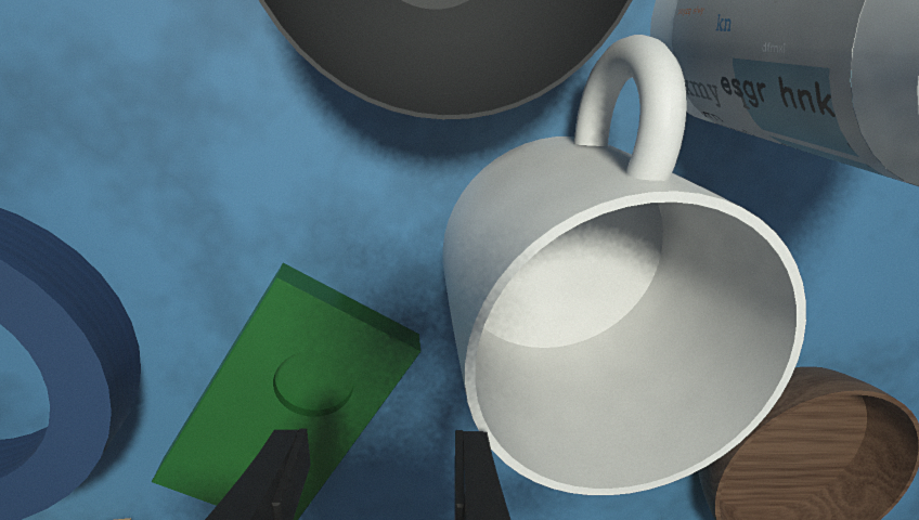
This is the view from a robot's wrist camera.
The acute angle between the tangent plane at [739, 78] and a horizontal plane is 90 degrees.
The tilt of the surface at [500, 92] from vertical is 9 degrees.
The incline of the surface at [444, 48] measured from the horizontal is 46 degrees.
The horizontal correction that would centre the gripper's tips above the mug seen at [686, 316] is 7 centimetres.
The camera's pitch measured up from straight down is 24 degrees.
